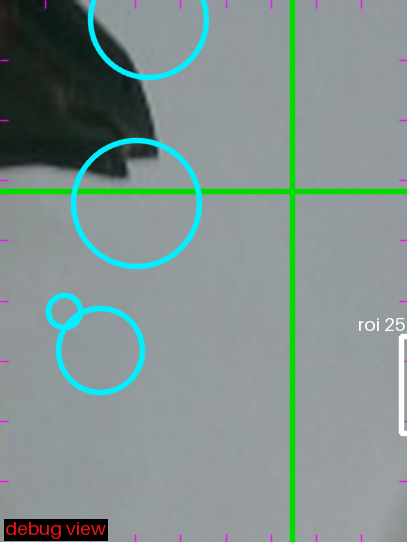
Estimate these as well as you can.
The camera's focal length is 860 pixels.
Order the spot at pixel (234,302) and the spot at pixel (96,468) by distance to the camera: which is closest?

spot at pixel (96,468)

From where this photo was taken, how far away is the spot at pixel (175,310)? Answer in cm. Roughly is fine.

22

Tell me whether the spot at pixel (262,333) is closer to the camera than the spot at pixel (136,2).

no

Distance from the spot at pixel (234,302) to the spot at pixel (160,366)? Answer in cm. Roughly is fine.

3

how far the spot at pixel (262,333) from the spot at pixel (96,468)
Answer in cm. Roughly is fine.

7

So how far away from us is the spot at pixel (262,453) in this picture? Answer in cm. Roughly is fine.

25

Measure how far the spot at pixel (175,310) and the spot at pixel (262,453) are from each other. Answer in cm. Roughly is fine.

6

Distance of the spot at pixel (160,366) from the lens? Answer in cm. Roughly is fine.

22

